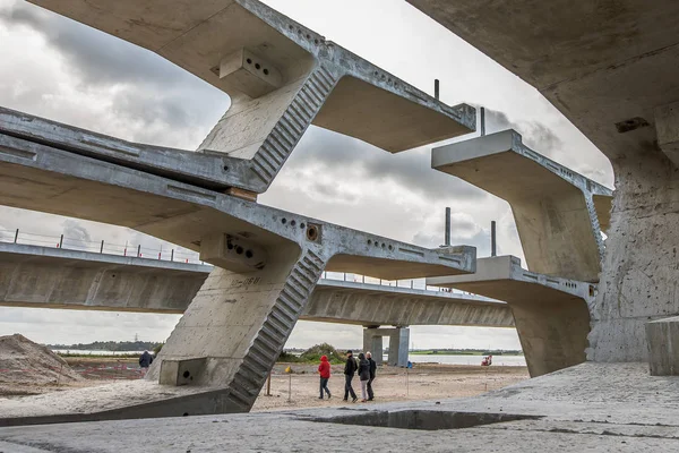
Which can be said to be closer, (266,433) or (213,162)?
(266,433)

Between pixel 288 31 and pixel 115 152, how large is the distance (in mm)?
4988

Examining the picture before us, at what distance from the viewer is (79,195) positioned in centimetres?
1105

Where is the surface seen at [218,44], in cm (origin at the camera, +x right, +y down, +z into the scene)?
(-272, -410, 1373)

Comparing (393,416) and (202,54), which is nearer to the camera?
(393,416)

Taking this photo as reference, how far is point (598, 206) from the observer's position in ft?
79.0

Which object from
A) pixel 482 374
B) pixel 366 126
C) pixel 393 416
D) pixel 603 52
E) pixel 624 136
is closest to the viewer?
pixel 393 416

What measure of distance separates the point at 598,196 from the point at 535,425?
1966 centimetres

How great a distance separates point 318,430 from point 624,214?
28.5 ft

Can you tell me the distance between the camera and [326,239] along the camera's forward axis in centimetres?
1403

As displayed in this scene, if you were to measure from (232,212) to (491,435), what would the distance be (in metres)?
8.99

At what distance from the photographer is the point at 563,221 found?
70.6 feet

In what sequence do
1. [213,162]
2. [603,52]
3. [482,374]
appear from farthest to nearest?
[482,374] > [213,162] > [603,52]

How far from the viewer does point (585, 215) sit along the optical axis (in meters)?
21.0

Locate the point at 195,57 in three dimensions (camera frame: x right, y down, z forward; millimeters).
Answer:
(-3392, -3978, 14305)

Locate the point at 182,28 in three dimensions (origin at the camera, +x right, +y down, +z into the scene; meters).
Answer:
(-3.41, -4.29, 13.23)

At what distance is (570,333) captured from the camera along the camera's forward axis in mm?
20969

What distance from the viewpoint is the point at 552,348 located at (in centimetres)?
2100

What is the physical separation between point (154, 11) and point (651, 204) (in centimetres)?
1031

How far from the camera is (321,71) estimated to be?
14.3m

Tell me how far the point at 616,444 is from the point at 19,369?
24.5 m

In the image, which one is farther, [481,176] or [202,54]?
[481,176]

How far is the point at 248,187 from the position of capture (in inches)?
501
